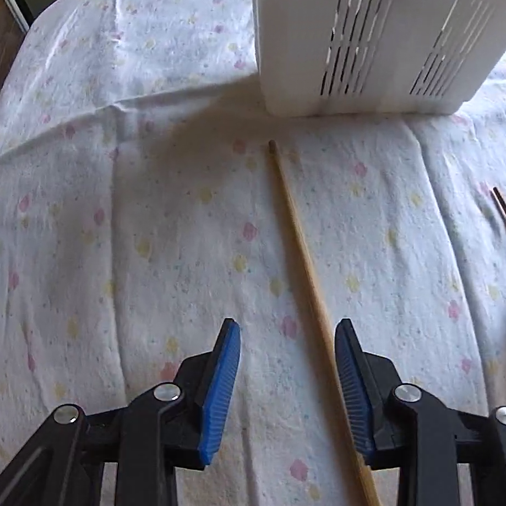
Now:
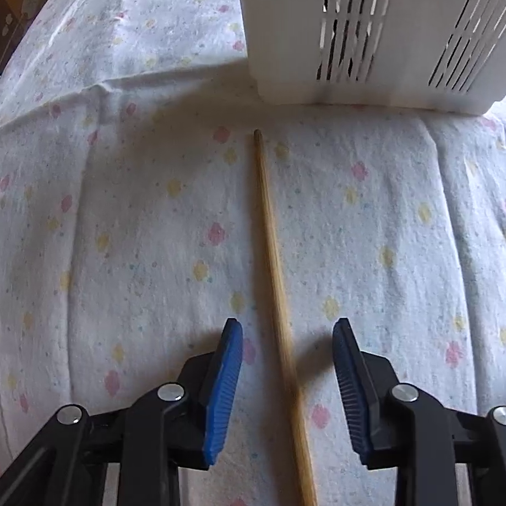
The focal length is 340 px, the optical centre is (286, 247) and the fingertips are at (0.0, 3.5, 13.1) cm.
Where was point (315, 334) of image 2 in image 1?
[343, 305]
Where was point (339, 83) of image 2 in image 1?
[338, 97]
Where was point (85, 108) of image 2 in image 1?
[101, 128]
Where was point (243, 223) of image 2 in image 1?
[271, 220]
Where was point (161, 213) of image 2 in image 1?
[197, 218]
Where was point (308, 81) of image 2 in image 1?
[311, 97]
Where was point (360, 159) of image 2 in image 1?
[360, 159]
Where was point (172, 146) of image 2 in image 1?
[195, 158]
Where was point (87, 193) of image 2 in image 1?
[119, 206]
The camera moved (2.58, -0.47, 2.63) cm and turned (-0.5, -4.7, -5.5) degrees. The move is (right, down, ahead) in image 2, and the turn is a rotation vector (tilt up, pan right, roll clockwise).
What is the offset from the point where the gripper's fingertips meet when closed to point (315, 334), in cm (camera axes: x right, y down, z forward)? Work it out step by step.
Match in image 1: (343, 305)
Lens distortion: small
With the camera's turn undone = (343, 305) rotated by (0.5, 4.7, 5.5) degrees = (366, 310)
Disparity in x = 366 - 315 = 51 px
Pixels from centre = 366 - 286 = 80 px
Depth = (focal length × move right - pixels from centre × move ahead) / disparity = (340 × 2.58 - 80 × 2.63) / 51 = (877.2 - 210.4) / 51 = 666.8 / 51 = 13.1 cm
Right of the camera = (x - centre x) × depth / focal length = (315 - 286) × 13.1 / 340 = 1.1 cm
Down from the camera = (y - centre y) × depth / focal length = (334 - 247) × 13.1 / 340 = 3.4 cm
From the fingertips = (right, down, depth) - fingertips = (1.1, 3.4, 13.1) - (0.0, 3.5, 13.1) = (1.1, -0.1, 0.0) cm
Would the fingertips close on that exact spot? yes
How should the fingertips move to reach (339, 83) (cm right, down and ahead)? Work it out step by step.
Match in image 1: (338, 97)
Lens distortion: large, but it has little effect on this depth
With the camera's turn undone = (338, 97) rotated by (0.5, 4.7, 5.5) degrees = (382, 98)
Disparity in x = 382 - 339 = 43 px
Pixels from centre = 382 - 286 = 96 px
Depth = (focal length × move right - pixels from centre × move ahead) / disparity = (340 × 2.58 - 96 × 2.63) / 43 = (877.2 - 252.48) / 43 = 624.72 / 43 = 14.5 cm
Right of the camera ≈ 2.5 cm
Down from the camera ≈ -7.7 cm
From the fingertips = (right, down, depth) - fingertips = (2.5, -7.7, 14.5) - (0.0, 3.5, 13.1) = (2.5, -11.2, 1.4) cm
Would the fingertips close on that exact spot? no
